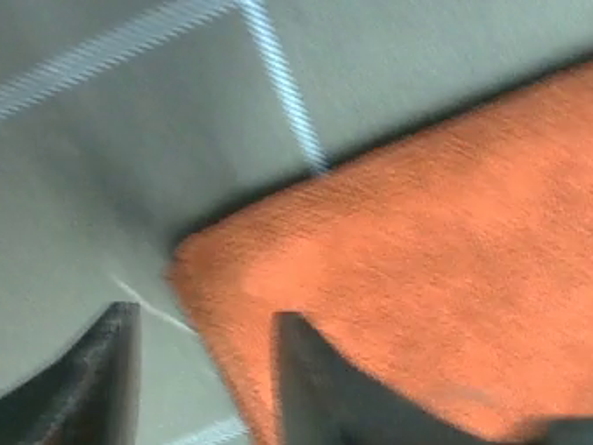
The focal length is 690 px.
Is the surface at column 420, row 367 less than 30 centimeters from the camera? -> yes
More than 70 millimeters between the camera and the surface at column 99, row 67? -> yes
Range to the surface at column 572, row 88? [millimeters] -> around 172 millimeters
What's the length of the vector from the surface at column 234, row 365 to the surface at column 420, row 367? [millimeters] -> around 53 millimeters
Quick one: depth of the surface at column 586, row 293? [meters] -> around 0.196 meters
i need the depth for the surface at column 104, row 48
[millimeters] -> around 149 millimeters
